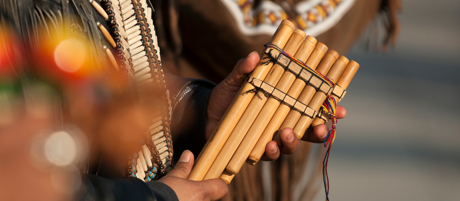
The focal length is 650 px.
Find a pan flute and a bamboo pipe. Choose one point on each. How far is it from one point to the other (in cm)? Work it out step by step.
Pan flute: at (276, 102), depth ≈ 86.9 cm
Bamboo pipe: at (236, 108), depth ≈ 86.2 cm
Difference across the image ≈ 5.5 cm
Depth difference = 86.9 - 86.2 = 0.7 cm
Distance = √(difference across the image² + depth difference²) = √(5.5² + 0.7²) = 5.5 cm
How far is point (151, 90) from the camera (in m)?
0.834
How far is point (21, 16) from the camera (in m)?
0.673
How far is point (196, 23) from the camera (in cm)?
123.1
